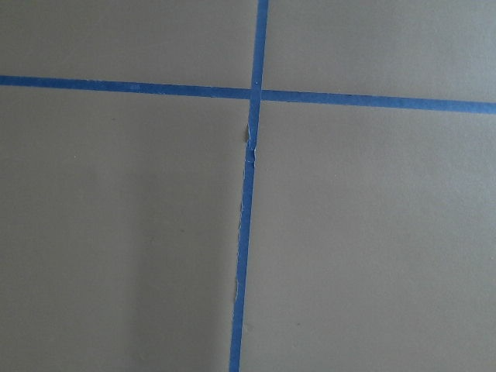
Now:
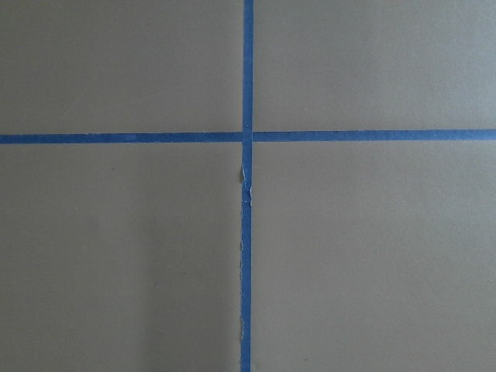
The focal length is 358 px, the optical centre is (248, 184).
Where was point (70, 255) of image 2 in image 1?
[66, 204]
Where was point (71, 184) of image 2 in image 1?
[70, 132]
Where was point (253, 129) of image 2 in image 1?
[263, 87]
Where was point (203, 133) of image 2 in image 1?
[210, 88]
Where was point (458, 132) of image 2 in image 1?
[475, 104]
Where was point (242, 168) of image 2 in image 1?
[247, 127]
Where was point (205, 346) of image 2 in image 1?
[198, 304]
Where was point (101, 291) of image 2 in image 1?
[96, 242]
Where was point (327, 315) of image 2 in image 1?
[323, 281]
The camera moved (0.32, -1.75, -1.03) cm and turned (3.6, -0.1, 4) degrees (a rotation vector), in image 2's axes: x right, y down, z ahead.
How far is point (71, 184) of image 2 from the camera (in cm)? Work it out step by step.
In image 1: (70, 132)
Lens distortion: small
With the camera's turn undone = (70, 132) rotated by (-3.6, 0.1, -4) degrees = (69, 167)
Disparity in y = 167 - 184 = -17 px
Pixels from centre = 167 - 184 = -17 px
Depth = (focal length * move down - pixels from centre * move ahead) / disparity = (358 * (-1.75) - (-17) * (-1.03)) / (-17) = (-626.5 - 17.51) / (-17) = -644.01 / (-17) = 37.9 cm
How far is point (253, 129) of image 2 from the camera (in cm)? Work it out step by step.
In image 1: (263, 87)
Lens distortion: small
With the camera's turn undone = (263, 87) rotated by (-3.6, 0.1, -4) degrees = (257, 110)
Disparity in y = 110 - 129 = -19 px
Pixels from centre = 110 - 184 = -74 px
Depth = (focal length * move down - pixels from centre * move ahead) / disparity = (358 * (-1.75) - (-74) * (-1.03)) / (-19) = (-626.5 - 76.22) / (-19) = -702.72 / (-19) = 37.0 cm
